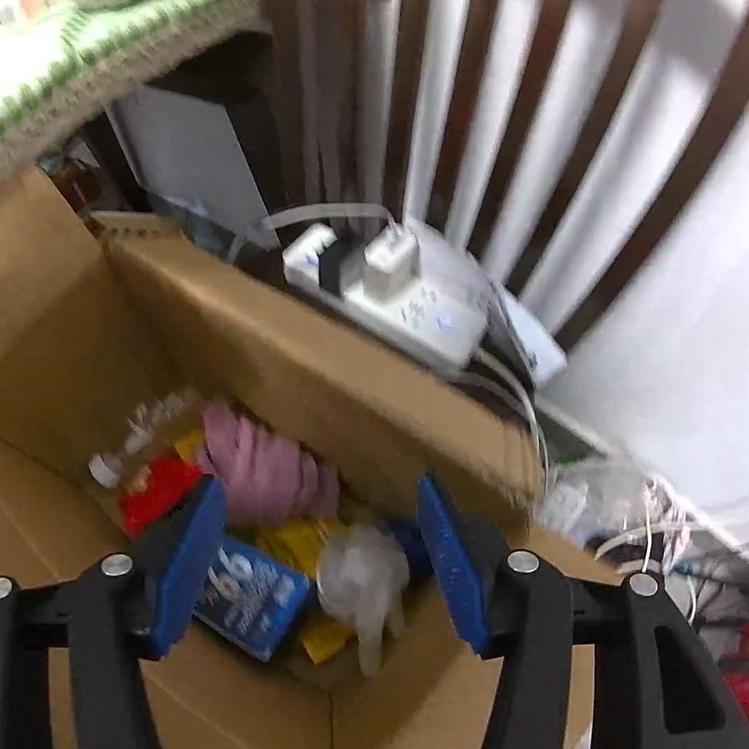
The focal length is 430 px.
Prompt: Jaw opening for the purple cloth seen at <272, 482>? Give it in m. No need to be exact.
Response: 0.11 m.

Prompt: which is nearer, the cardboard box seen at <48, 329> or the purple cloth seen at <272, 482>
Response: The cardboard box.

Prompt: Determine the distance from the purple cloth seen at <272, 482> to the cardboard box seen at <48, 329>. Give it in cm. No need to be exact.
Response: 19 cm.

